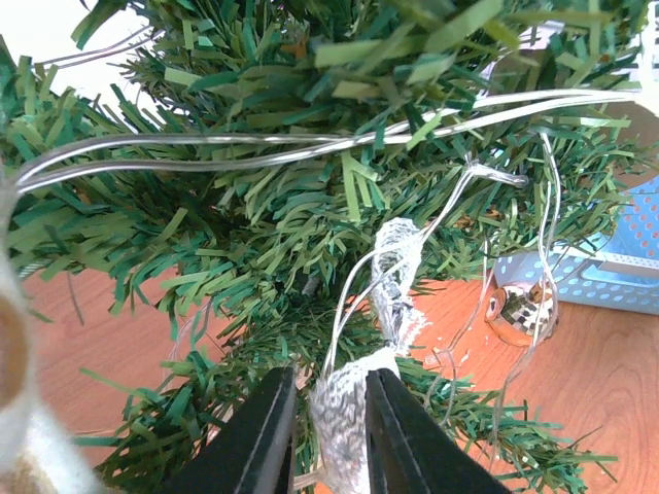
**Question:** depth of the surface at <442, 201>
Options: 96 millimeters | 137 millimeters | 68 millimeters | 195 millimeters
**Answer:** 137 millimeters

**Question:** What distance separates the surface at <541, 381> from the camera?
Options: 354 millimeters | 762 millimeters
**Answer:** 354 millimeters

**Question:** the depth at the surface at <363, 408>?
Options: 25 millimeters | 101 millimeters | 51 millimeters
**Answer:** 101 millimeters

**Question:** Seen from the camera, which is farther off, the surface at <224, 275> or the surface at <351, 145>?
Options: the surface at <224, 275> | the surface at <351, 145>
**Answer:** the surface at <224, 275>

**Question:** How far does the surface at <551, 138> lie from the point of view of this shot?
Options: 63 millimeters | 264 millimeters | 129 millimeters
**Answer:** 129 millimeters

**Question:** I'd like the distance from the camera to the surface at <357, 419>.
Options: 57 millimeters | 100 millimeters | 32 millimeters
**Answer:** 100 millimeters

